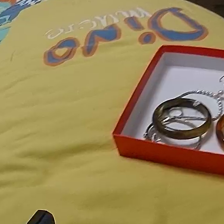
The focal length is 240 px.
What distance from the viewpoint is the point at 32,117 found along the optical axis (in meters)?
0.367

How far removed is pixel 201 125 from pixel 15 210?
0.235 meters

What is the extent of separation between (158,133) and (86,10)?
618 mm

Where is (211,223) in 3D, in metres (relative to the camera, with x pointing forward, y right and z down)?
(0.193, 0.089, 0.101)

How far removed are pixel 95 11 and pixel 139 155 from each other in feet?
1.976

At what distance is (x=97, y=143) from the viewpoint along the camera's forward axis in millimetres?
303

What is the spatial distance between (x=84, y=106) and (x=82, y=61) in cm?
14.4

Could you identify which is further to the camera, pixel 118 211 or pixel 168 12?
pixel 168 12

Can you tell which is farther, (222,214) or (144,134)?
(144,134)

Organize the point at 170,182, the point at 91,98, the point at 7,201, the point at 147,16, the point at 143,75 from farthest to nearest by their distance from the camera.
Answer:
the point at 147,16 > the point at 91,98 > the point at 143,75 > the point at 7,201 > the point at 170,182

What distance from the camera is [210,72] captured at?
1.203 ft

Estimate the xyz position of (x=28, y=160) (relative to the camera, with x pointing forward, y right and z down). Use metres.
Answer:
(0.303, -0.110, 0.059)

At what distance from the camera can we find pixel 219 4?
5.491 ft

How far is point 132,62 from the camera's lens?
16.77 inches

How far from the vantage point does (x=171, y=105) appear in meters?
0.321

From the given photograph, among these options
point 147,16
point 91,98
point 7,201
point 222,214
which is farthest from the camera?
point 147,16

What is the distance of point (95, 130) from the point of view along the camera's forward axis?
12.58 inches

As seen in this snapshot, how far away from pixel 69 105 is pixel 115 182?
16.1cm

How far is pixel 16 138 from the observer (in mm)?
338

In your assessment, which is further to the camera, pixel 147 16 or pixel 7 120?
pixel 147 16

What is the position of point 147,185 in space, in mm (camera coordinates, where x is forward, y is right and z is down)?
(237, 34, 74)

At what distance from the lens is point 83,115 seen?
347 millimetres

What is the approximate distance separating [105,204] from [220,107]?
0.637 ft
